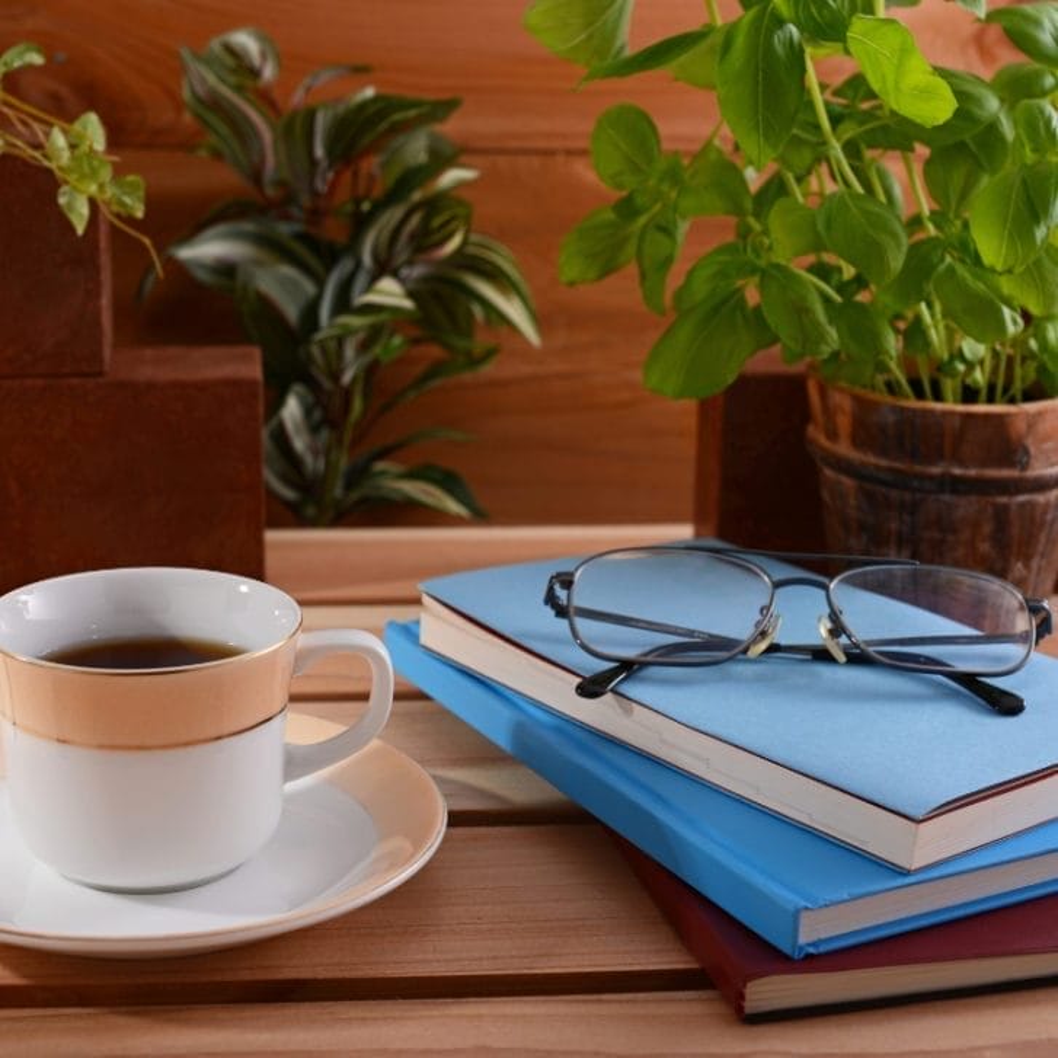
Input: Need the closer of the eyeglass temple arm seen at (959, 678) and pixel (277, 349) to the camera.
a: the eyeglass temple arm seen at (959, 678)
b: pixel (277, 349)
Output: a: the eyeglass temple arm seen at (959, 678)
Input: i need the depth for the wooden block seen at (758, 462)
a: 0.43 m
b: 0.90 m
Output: b: 0.90 m
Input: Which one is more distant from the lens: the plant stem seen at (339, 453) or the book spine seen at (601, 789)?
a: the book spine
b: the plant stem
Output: b: the plant stem
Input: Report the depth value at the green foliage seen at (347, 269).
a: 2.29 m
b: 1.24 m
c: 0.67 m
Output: b: 1.24 m
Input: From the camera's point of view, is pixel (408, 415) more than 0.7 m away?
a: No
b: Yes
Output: b: Yes
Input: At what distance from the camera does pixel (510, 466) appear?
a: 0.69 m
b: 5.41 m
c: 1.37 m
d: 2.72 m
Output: c: 1.37 m
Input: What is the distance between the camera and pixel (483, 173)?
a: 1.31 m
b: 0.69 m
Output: a: 1.31 m
